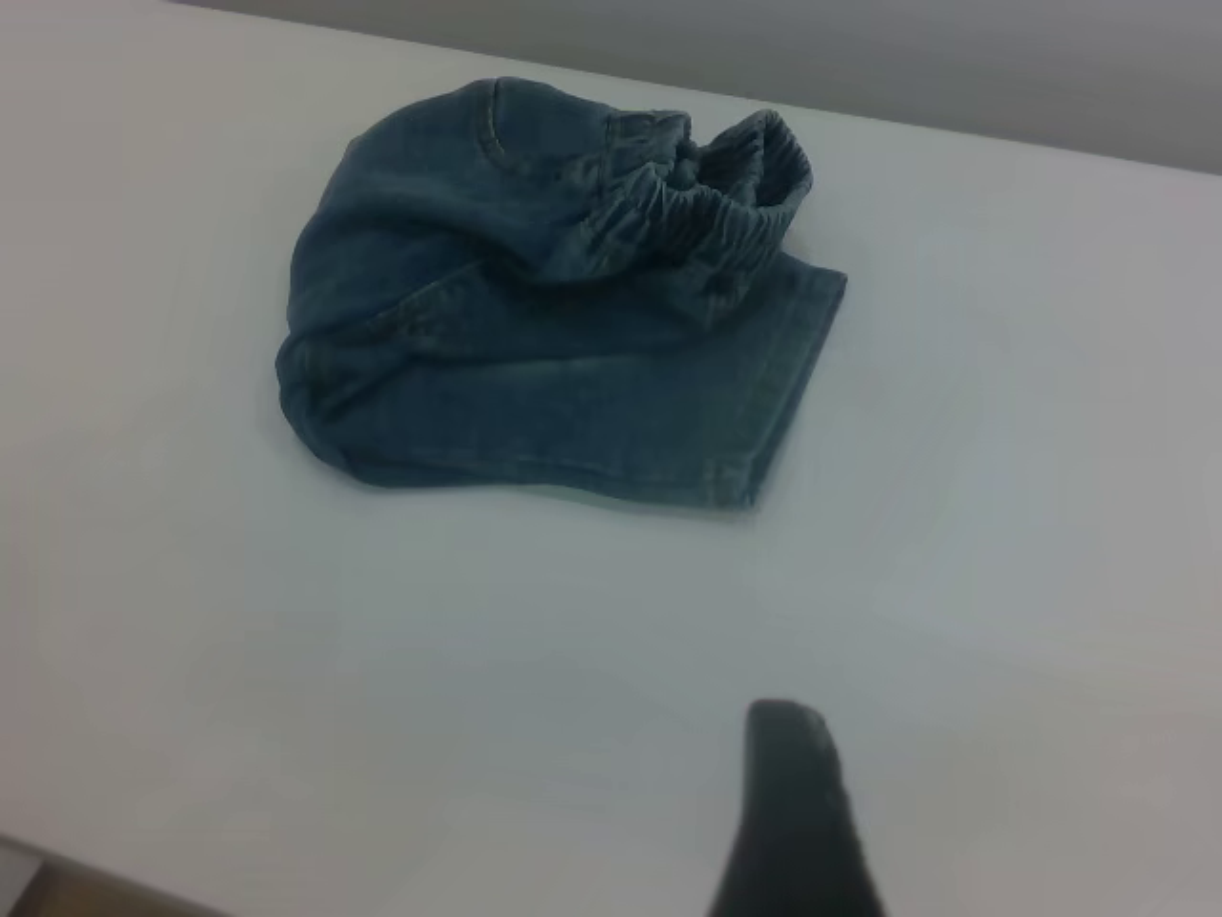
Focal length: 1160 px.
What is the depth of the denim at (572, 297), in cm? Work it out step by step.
Physical span: about 28.3 cm
Edge pixels: (293, 262), (827, 330)
Span in the image = sqrt((827 - 293)^2 + (330 - 262)^2) = 538 px
Depth = focal length * physical span / span in the image = 1160 * 28.3 / 538 = 61.0 cm
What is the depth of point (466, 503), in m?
0.55
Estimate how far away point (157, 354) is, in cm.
61.6
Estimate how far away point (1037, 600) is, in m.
0.52
